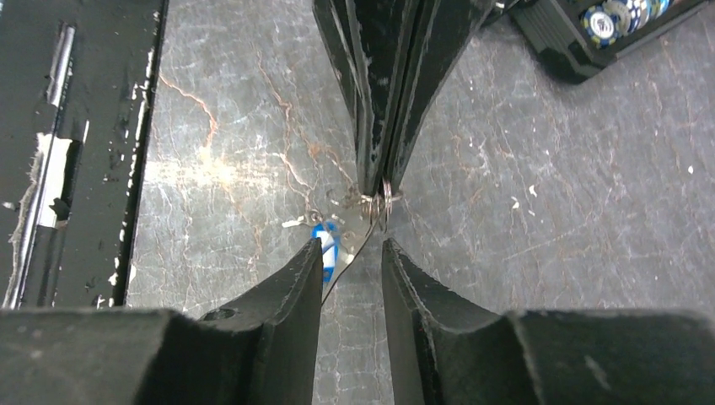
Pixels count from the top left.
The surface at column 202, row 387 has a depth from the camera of 0.039 meters.
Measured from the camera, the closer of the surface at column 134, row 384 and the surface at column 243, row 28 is the surface at column 134, row 384.
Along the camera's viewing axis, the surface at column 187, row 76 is 0.313 meters out.
